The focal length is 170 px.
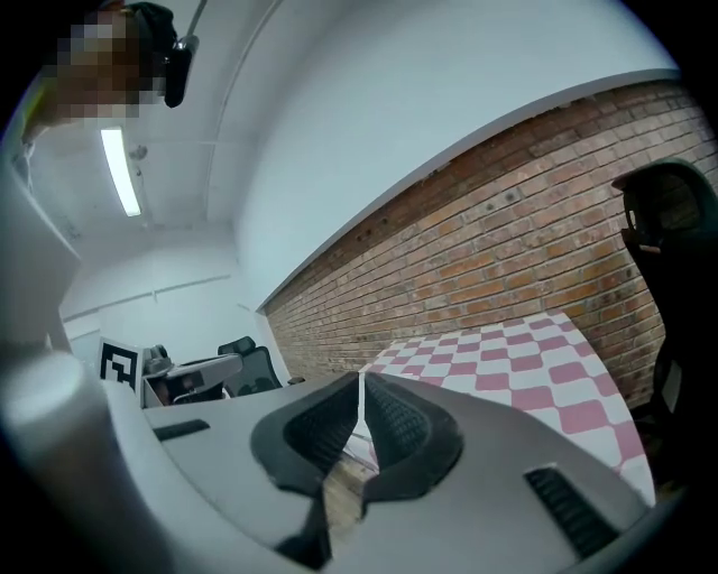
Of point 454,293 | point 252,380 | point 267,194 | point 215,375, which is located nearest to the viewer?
point 215,375

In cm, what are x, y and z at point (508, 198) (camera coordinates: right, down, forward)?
(54.1, -32.5, 46.3)

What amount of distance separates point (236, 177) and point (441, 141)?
2.54 metres

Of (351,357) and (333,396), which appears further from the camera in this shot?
(351,357)

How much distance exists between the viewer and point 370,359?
111.6 centimetres

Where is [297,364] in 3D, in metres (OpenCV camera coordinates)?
(-0.846, 1.040, 2.076)

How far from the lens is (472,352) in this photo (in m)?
0.49

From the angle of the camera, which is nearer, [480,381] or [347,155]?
[480,381]

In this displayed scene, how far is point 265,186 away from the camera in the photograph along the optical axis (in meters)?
1.35

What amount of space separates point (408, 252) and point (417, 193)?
27.7 centimetres

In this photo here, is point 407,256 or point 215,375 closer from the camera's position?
point 215,375

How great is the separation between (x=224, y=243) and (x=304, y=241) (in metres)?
2.43

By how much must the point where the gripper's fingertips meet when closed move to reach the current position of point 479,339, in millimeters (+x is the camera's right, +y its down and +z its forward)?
(453, 142, 442)

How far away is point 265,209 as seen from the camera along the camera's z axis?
1.43 m

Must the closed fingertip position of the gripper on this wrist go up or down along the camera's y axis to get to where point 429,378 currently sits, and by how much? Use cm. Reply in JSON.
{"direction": "down", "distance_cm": 23.0}

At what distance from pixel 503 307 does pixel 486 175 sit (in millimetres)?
520

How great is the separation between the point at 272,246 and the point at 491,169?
5.461 ft

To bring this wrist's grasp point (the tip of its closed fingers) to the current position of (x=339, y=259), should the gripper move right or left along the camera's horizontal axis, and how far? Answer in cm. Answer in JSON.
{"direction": "left", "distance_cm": 13.7}

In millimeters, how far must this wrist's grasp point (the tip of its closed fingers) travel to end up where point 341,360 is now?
1374

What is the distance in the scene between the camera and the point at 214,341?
1988 mm

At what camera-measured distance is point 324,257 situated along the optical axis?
1.20 metres

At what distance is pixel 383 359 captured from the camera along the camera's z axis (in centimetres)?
74.5

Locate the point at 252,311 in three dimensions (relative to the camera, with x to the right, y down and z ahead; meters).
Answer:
(-1.754, 0.386, 2.468)

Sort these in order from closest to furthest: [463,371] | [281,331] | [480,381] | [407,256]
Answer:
[480,381]
[463,371]
[407,256]
[281,331]

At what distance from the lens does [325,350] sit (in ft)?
4.87

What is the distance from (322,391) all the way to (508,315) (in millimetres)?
771

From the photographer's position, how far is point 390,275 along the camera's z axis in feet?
2.88
